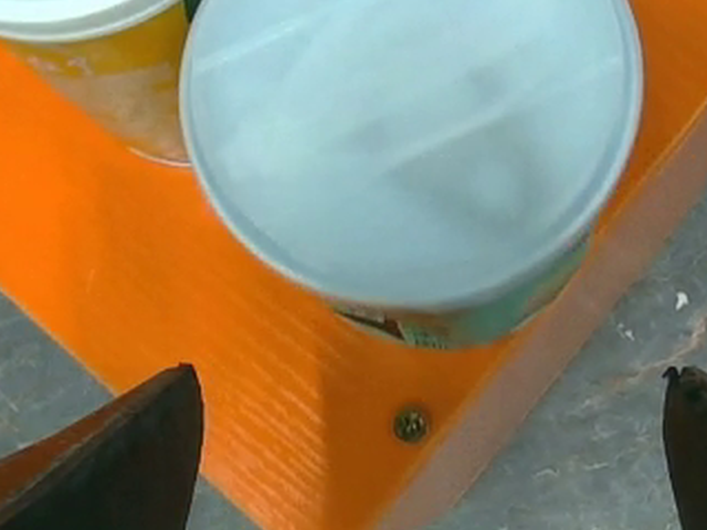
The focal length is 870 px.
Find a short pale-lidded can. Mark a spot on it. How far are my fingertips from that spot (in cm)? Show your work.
Where the fingertips would meet: at (428, 396), depth ≈ 14.9 cm
Short pale-lidded can: at (412, 85), depth ≈ 12.2 cm
Forward = object depth - fingertip depth = 12.2 - 14.9 = -2.7 cm
Right of the fingertips ≈ -0.2 cm
Down from the fingertips ≈ -4.7 cm
Distance = √(forward² + right² + down²) = √((-2.7)² + (-0.2)² + (-4.7)²) = 5.4 cm
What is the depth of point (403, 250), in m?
0.118
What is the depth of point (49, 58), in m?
0.144
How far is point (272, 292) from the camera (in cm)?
19.2
